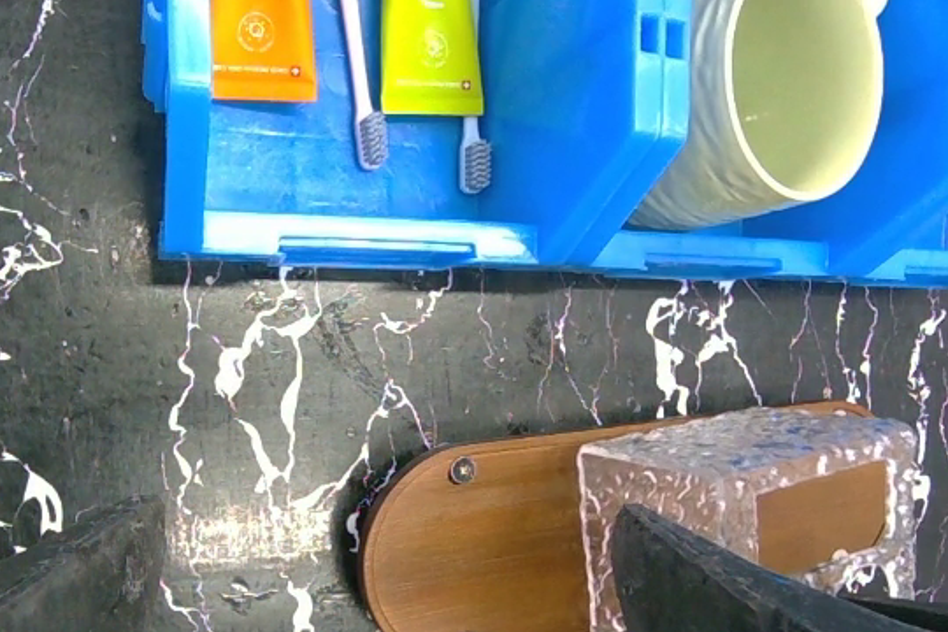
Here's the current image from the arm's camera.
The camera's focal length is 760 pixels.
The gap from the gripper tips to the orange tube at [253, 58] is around 22 cm.
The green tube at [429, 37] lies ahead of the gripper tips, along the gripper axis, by 24 cm.
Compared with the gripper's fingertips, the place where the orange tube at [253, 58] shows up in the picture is higher.
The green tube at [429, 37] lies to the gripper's right.
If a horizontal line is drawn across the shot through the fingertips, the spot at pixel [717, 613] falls below it.
